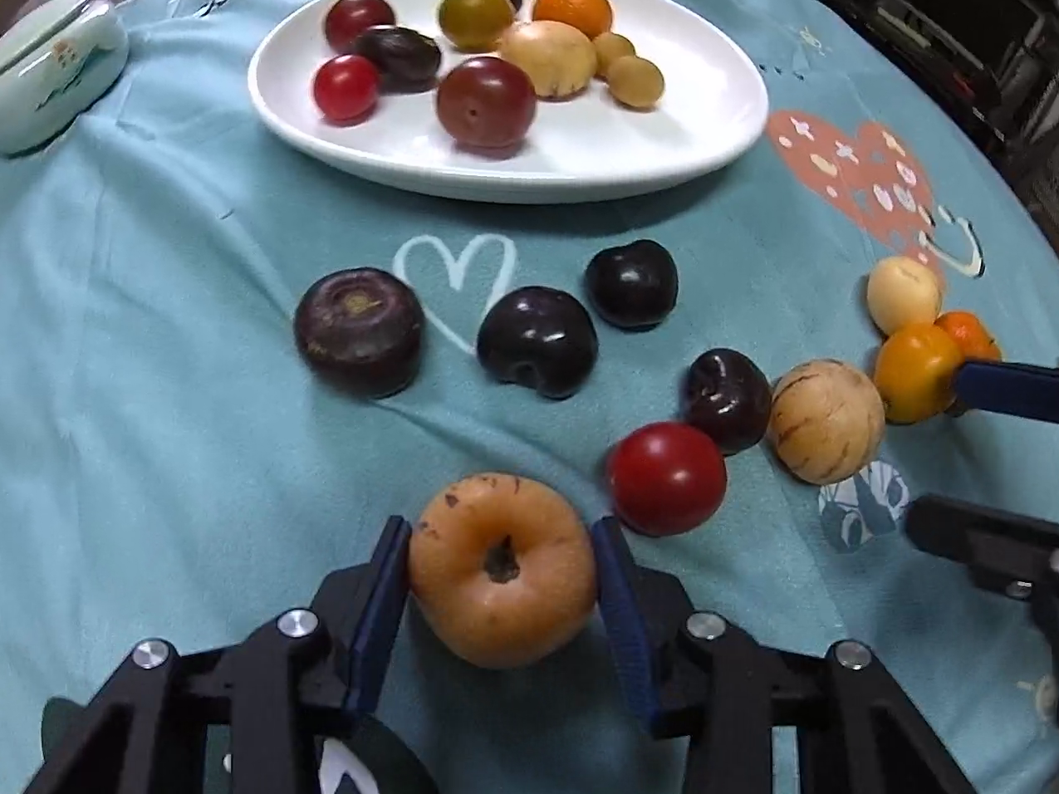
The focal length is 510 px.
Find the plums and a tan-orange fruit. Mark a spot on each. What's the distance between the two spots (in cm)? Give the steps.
Plums: pixel (538, 340), depth: about 14.1 cm
Tan-orange fruit: pixel (502, 570), depth: about 10.8 cm
Gap in the image plane: about 5.5 cm
Depth gap = 14.1 - 10.8 = 3.3 cm
Straight-line distance = sqrt(gap in the image plane^2 + depth gap^2) = sqrt(5.5^2 + 3.3^2) = 6.4 cm
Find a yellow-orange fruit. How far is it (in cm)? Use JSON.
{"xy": [914, 370], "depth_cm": 14.2}
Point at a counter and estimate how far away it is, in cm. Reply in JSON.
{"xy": [127, 336], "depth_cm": 15.5}
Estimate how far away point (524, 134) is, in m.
0.180
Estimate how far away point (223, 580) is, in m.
0.124
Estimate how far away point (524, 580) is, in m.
0.105
